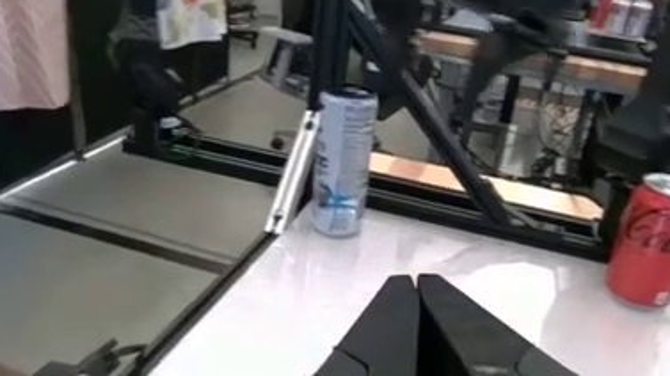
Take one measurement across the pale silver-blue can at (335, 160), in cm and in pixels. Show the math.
Actual size: about 5.4 cm
Endpoints: (316, 159), (368, 164)
Size in pixels = sqrt((368 - 316)^2 + (164 - 159)^2) = 52 px
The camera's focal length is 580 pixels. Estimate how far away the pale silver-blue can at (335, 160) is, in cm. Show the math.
Depth = focal length * actual size / size in pixels = 580 * 5.4 / 52 = 60.2 cm
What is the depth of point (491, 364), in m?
0.071
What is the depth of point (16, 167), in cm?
246.0
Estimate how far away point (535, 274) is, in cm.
61.3
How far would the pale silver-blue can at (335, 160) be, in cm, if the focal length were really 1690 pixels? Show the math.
Depth = focal length * actual size / size in pixels = 1690 * 5.4 / 52 = 175.5 cm
